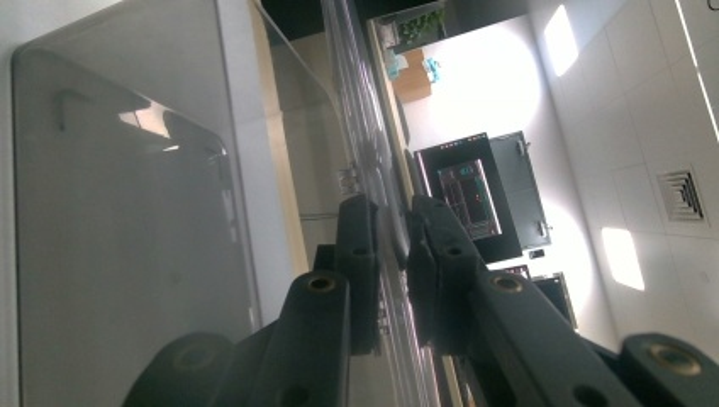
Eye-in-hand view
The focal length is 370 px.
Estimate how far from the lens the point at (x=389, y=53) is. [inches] 70.8 in.
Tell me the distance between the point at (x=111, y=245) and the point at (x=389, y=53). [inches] 71.1 in.
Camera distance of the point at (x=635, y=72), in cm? 285.8 cm.
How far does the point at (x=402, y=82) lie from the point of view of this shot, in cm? 407.2 cm.
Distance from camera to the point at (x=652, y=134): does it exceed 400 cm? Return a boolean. False
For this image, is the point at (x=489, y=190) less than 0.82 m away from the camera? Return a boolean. False
